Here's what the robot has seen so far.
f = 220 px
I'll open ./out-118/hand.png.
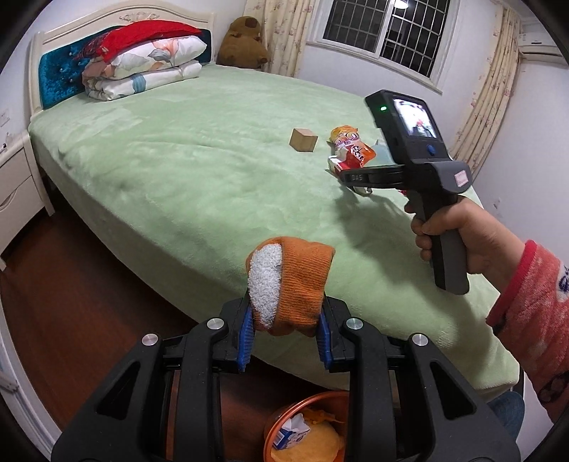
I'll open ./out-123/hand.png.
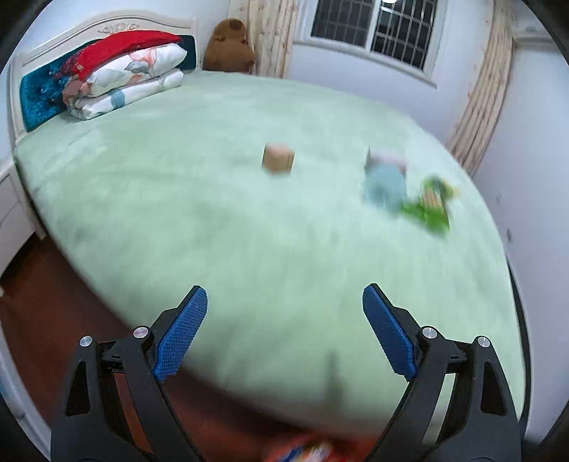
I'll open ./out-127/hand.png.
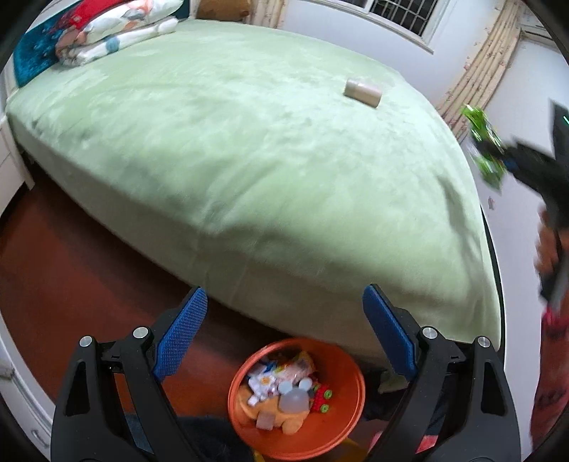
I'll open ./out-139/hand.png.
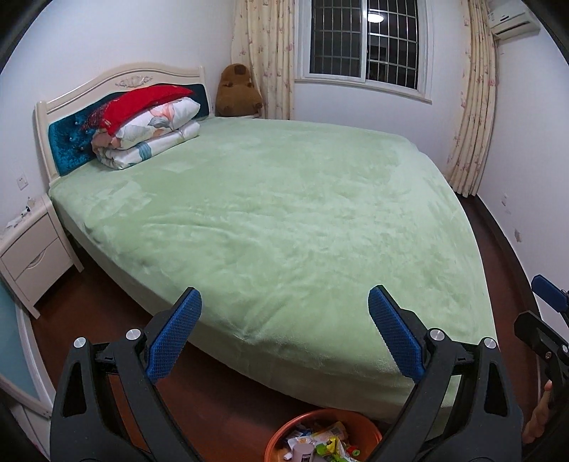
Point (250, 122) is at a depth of 1665 mm.
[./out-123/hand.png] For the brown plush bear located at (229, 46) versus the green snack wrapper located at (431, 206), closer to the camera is the green snack wrapper.
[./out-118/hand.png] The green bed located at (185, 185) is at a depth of 251 mm.
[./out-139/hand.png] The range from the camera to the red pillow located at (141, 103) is 857 mm.
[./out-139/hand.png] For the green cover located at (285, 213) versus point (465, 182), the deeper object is point (465, 182).
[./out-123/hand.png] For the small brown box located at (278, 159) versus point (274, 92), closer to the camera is the small brown box located at (278, 159).
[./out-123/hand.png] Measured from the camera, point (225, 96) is 735 mm away.
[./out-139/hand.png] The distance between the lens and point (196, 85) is 1716 mm.
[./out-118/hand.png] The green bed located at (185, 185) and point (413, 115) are 273 mm apart.
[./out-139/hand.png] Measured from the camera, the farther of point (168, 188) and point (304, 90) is point (304, 90).
